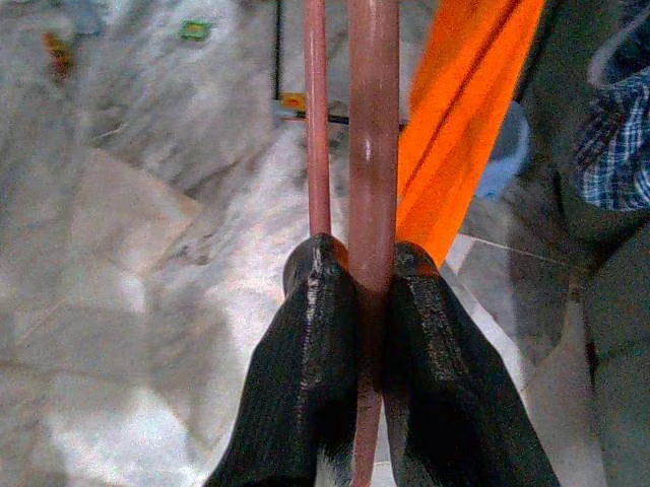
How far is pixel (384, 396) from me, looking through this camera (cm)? 8.0 centimeters
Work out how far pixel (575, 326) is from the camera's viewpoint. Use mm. 821 millimeters
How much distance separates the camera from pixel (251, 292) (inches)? 31.3 inches
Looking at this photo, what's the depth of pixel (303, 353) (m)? 0.061 meters
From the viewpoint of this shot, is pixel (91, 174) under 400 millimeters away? No
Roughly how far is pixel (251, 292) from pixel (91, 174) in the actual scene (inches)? 17.9 inches
